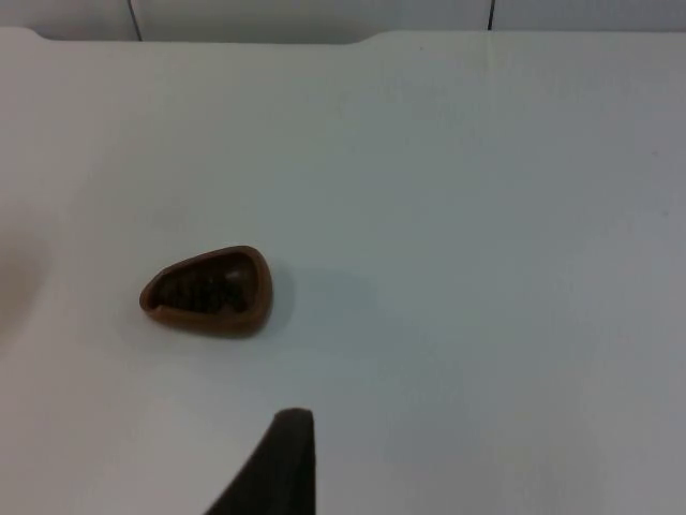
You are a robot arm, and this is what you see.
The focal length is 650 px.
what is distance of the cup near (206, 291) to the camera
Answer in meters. 0.483 meters
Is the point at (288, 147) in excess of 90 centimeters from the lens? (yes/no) no
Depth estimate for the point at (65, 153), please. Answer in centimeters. 60.6 centimeters
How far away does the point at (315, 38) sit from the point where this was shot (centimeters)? 74.2 centimeters
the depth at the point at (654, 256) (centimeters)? 49.8 centimeters
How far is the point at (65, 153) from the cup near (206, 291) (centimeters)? 23.2 centimeters
